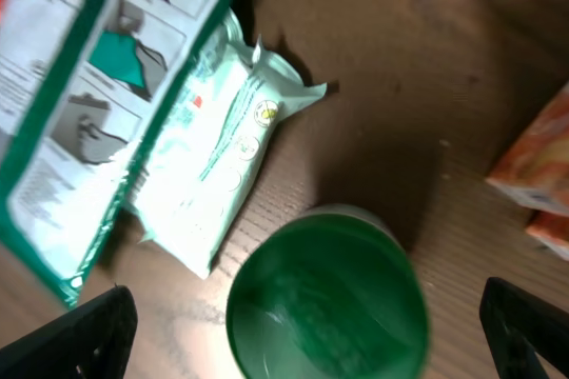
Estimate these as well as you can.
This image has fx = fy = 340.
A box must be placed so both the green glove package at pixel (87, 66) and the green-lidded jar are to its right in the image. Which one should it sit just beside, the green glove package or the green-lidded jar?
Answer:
the green glove package
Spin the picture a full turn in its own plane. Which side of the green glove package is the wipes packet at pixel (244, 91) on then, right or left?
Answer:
right
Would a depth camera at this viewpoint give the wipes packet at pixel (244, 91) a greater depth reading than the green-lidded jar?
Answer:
yes
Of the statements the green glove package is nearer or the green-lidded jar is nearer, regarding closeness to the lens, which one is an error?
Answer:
the green glove package is nearer
